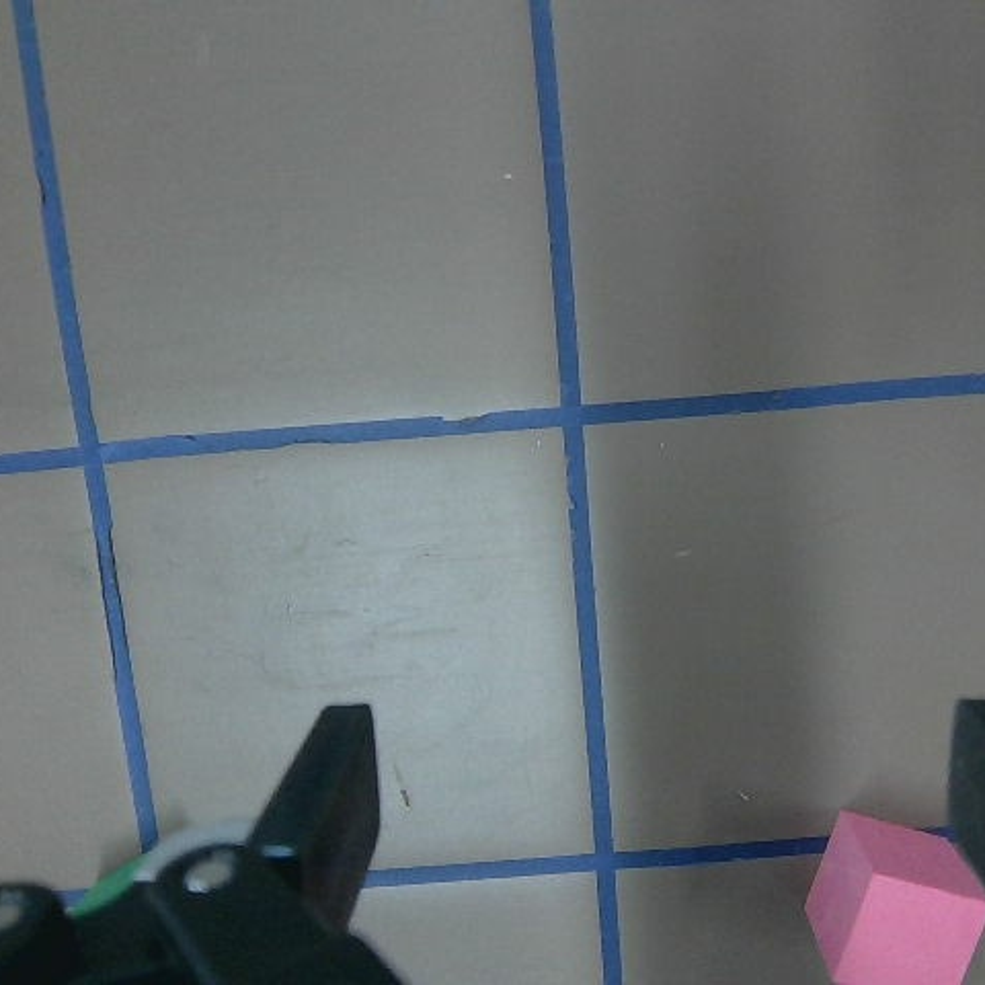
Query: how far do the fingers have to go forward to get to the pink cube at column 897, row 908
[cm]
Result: About 25.3 centimetres.
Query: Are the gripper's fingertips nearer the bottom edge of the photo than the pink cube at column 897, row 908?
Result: No.
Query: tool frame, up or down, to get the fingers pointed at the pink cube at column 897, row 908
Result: Down.
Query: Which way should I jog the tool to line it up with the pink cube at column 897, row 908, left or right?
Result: Right.
